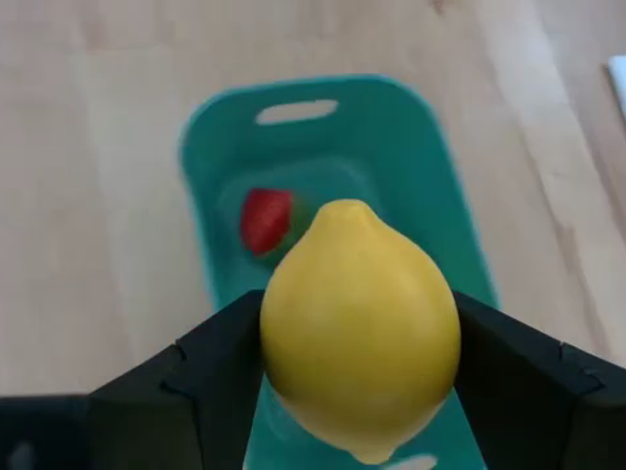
1. how far r the fingers from the lemon seen at column 357, row 325
Roughly is fine.
26 millimetres
